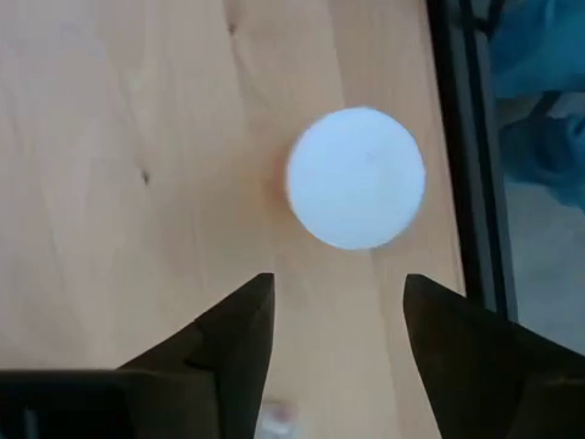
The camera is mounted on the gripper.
Query: What's the vertical misalignment between the gripper heading and the white cap, seen in the wrist cam? Use centimetres. No need to be exact.
Result: up by 3
